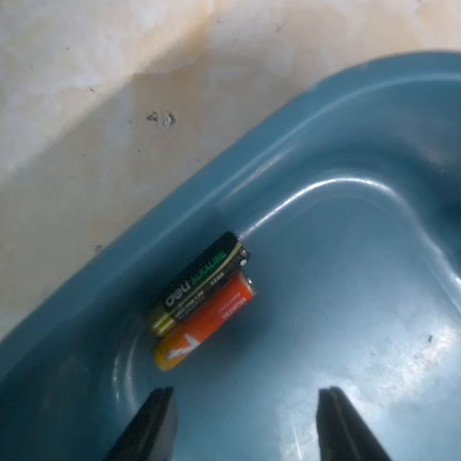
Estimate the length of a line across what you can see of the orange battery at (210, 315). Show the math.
Actual span: about 4.3 cm
Opposite edges: (156, 363), (250, 281)
Span in the image = sqrt((250 - 156)^2 + (363 - 281)^2) = 125 px
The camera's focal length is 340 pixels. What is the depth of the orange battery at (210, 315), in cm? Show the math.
Depth = focal length * actual span / span in the image = 340 * 4.3 / 125 = 11.7 cm
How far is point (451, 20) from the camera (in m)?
0.13
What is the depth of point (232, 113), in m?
0.13
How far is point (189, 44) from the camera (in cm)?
13.0
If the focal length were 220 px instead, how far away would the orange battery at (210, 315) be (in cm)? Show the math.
Depth = focal length * actual span / span in the image = 220 * 4.3 / 125 = 7.6 cm
